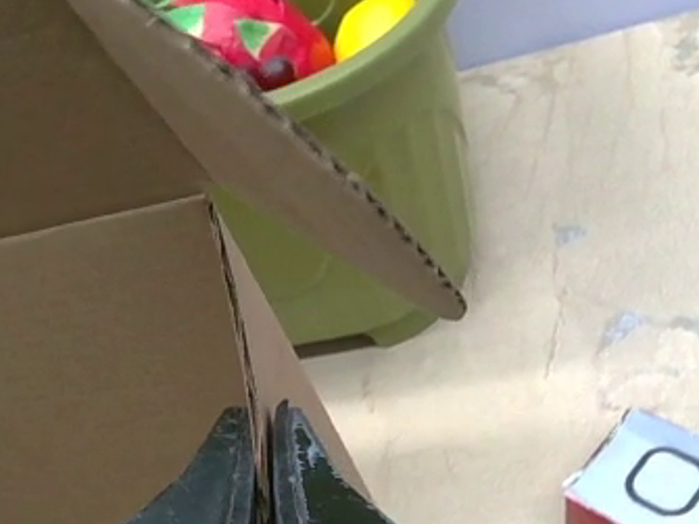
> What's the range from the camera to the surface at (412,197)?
35.6 cm.
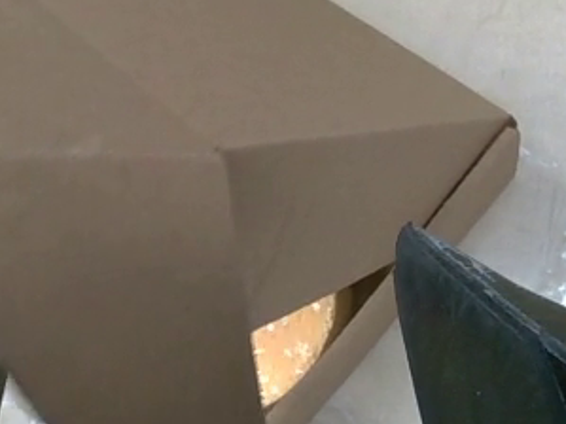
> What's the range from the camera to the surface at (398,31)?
36.1 cm.
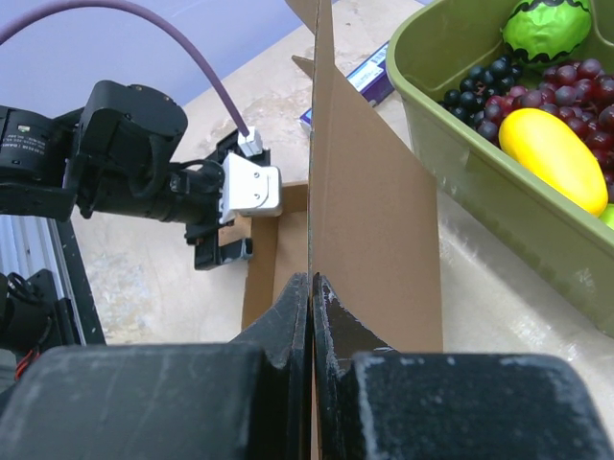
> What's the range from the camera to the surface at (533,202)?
28.2 cm.
